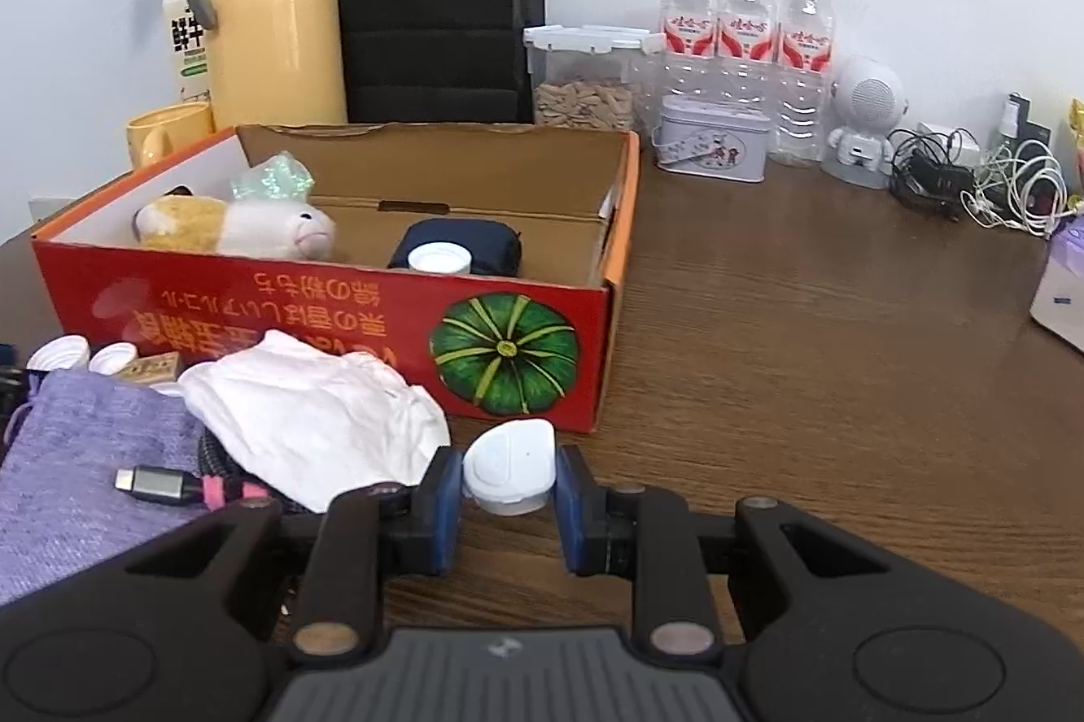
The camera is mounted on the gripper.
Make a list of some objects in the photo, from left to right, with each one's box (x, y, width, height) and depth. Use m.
red cardboard box: [33, 124, 605, 308], 0.226 m
plush toy: [134, 194, 201, 66], 0.321 m
white cloth: [179, 330, 271, 182], 0.205 m
dark blue pouch: [388, 217, 134, 60], 0.332 m
clear plastic food container: [524, 25, 139, 106], 0.528 m

